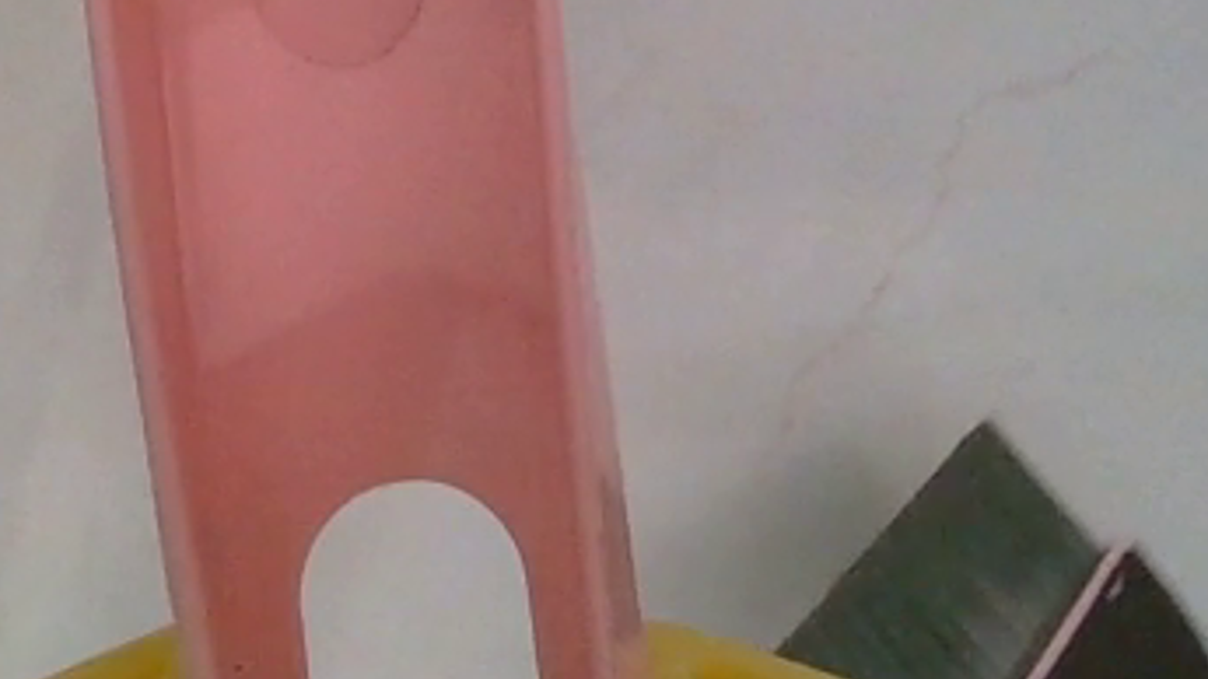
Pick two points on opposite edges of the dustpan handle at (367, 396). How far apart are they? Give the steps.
Real size: about 2.5 cm
Edges: (147, 426), (601, 365)
Apparent size = sqrt((601 - 147)^2 + (426 - 365)^2) = 458 px
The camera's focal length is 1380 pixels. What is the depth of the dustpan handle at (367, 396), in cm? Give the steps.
Depth = focal length * real size / apparent size = 1380 * 2.5 / 458 = 7.5 cm
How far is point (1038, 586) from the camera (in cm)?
39.0
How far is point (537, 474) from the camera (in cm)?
7.8
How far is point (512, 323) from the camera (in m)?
0.079
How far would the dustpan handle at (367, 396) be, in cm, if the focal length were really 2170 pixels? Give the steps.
Depth = focal length * real size / apparent size = 2170 * 2.5 / 458 = 11.8 cm
